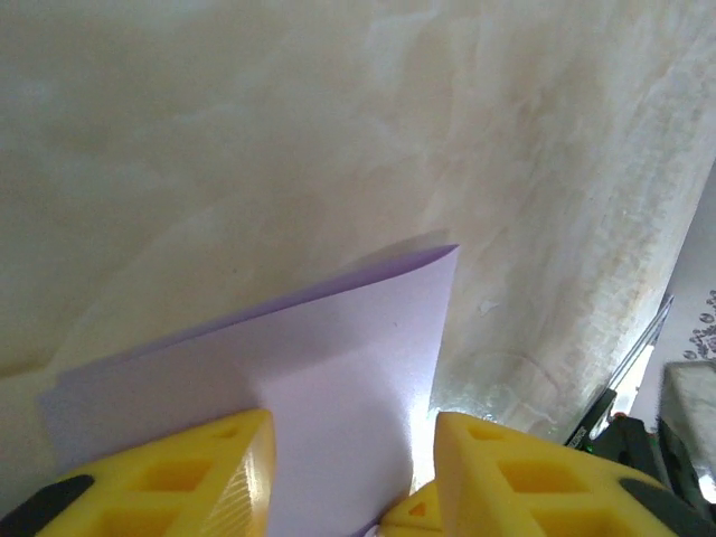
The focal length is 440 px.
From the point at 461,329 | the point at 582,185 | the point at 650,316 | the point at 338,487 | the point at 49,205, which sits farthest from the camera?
the point at 650,316

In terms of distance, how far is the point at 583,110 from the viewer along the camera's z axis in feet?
0.536

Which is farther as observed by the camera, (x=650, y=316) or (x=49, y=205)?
(x=650, y=316)

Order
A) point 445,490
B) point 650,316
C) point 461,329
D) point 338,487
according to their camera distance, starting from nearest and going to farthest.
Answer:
point 445,490 < point 338,487 < point 461,329 < point 650,316

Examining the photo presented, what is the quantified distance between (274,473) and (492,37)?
0.120 m

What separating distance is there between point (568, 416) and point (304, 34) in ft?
1.185

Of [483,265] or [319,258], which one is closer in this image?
[319,258]

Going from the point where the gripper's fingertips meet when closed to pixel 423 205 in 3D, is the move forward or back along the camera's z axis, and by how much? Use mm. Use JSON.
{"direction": "forward", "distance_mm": 18}

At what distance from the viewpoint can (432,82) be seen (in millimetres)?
98

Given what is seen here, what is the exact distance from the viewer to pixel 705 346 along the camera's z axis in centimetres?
56.5

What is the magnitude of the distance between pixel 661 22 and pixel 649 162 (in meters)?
0.091

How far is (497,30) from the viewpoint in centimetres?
10.9

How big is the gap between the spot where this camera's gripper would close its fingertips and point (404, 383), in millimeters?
46

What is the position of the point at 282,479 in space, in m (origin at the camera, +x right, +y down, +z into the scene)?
(-0.017, 0.052, 0.109)

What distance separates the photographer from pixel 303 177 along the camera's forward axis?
3.23 inches

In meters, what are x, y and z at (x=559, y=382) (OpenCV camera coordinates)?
(0.136, 0.071, 0.284)

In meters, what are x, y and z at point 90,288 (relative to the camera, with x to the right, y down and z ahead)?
(-0.037, 0.002, 0.062)

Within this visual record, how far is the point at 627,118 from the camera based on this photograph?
20.1 cm

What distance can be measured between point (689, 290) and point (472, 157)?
590mm

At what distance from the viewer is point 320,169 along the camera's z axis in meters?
0.084

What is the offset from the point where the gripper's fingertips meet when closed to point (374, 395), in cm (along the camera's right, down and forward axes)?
(0.6, 0.1, 3.3)

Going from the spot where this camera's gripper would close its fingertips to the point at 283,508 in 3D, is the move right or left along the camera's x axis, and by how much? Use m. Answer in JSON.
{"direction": "left", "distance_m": 0.018}

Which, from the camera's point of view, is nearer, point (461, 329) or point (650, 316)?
point (461, 329)

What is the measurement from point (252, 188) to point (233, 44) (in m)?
0.022

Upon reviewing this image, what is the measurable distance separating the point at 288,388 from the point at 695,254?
619mm

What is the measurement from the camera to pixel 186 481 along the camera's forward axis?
74 millimetres

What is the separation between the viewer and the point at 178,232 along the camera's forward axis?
69 millimetres
